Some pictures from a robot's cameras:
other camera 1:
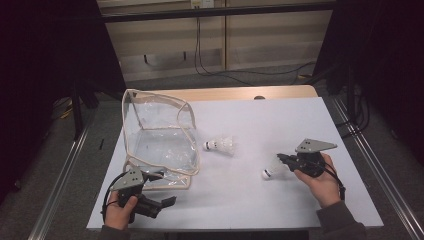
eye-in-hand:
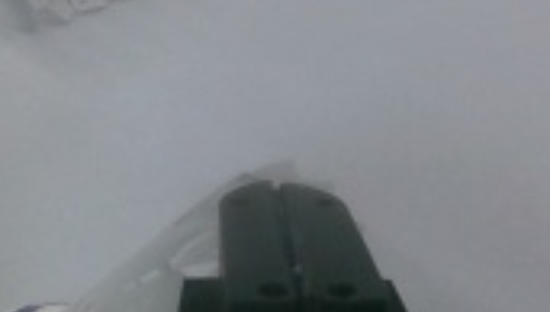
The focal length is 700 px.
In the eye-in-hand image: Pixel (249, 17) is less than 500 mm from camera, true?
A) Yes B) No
A)
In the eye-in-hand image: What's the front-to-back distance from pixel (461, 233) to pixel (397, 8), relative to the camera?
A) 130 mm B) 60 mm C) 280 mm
B)
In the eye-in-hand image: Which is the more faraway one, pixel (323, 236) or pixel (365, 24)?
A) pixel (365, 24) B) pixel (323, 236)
A)
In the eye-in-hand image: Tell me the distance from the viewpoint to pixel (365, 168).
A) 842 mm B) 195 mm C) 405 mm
B)
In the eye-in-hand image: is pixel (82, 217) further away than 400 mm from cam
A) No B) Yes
A)
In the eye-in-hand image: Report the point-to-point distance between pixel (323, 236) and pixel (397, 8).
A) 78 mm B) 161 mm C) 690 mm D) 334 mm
B)
